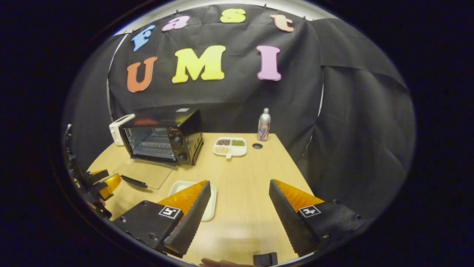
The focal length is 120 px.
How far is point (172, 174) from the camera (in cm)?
38.8
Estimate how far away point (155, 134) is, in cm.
56.5
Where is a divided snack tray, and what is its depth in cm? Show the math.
Location: (229, 145)
Edge pixels: (213, 147), (246, 147)
Apparent size = 246 − 213 = 33 px
Physical size ≈ 16.0 cm
Depth = focal length × physical size ÷ apparent size = 120 × 16.0 ÷ 33 = 58.2 cm
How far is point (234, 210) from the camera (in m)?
0.27
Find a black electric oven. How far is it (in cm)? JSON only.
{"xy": [162, 134], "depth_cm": 56.1}
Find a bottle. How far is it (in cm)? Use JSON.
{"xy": [264, 121], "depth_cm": 58.6}
